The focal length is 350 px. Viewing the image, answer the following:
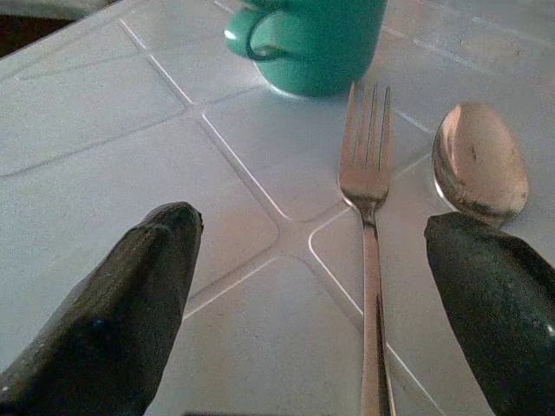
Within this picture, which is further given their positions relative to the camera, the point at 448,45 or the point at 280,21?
the point at 448,45

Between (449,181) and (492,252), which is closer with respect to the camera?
(492,252)

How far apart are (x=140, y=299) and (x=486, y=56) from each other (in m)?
0.30

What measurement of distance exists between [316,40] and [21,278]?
0.16 metres

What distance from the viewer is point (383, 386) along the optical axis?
0.10 metres

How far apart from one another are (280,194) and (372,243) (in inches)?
1.67

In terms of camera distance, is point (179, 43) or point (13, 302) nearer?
point (13, 302)

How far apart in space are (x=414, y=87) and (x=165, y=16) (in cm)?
22.7

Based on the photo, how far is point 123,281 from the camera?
62mm

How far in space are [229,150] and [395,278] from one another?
0.311 ft

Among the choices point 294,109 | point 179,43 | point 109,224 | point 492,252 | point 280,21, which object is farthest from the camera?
point 179,43

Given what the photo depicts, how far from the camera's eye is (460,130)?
0.16m

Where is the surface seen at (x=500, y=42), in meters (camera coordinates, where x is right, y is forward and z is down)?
(0.186, 0.291, -0.135)

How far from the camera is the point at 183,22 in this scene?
0.30 m

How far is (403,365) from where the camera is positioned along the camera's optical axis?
0.10 m

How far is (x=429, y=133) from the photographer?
18.4 centimetres

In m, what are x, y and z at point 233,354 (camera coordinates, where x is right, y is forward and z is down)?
(-0.012, 0.101, 0.043)

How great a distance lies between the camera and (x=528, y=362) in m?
0.06

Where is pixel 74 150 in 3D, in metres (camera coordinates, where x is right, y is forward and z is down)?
(-0.096, 0.166, -0.026)

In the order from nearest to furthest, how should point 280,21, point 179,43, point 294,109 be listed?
point 280,21
point 294,109
point 179,43

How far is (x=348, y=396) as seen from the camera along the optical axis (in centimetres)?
9.5

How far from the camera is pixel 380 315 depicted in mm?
110

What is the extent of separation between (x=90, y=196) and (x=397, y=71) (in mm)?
204
